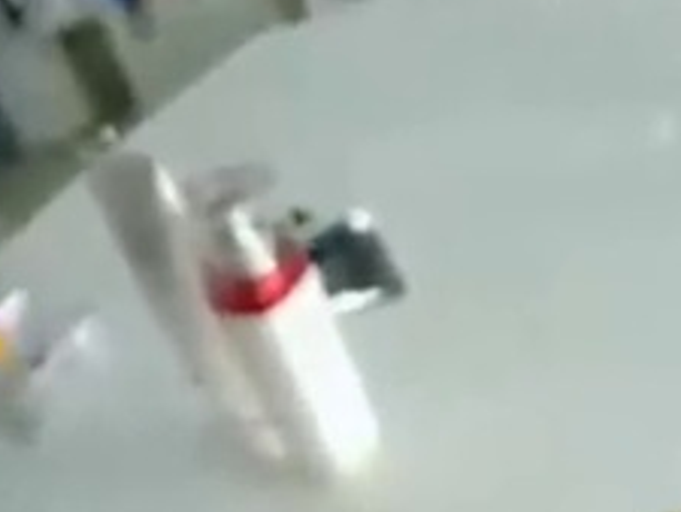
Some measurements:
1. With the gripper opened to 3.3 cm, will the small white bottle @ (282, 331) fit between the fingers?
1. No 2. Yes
1
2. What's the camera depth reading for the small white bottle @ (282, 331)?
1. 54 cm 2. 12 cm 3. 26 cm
3
